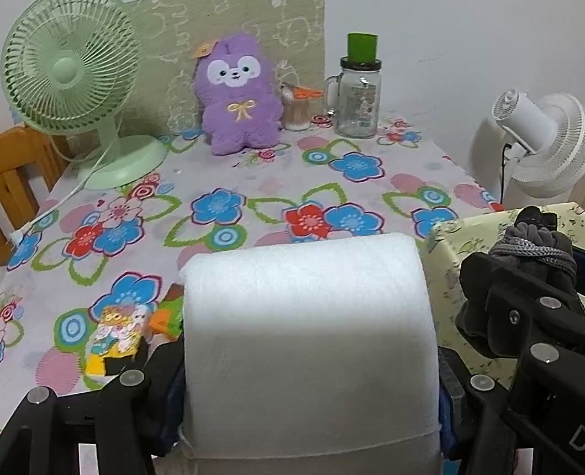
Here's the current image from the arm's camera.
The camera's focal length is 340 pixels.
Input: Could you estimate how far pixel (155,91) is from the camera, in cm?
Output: 59.3
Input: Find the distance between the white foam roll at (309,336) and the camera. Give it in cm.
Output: 7.6
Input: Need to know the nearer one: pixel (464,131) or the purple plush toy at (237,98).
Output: purple plush toy at (237,98)
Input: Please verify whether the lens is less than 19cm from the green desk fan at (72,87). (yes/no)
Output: No.
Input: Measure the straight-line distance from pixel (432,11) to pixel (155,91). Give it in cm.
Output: 62.0
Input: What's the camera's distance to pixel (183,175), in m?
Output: 0.515
